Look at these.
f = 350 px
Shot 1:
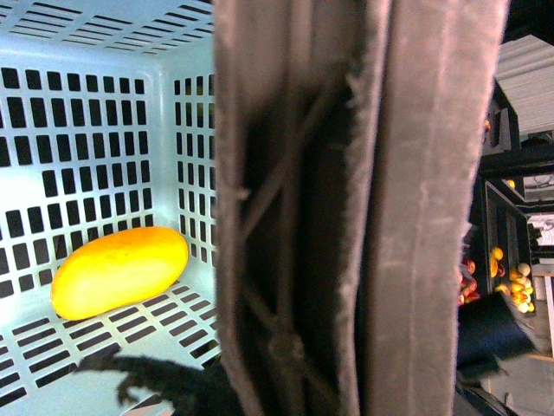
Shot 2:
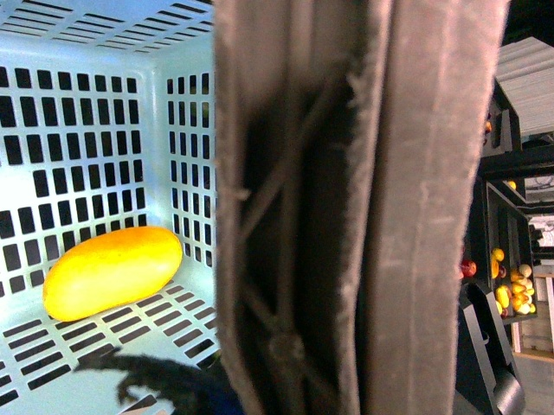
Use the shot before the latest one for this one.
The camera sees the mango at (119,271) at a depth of two hundred eighty-eight millimetres.
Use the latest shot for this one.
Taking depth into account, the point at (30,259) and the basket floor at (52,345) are seventy-four millimetres apart.
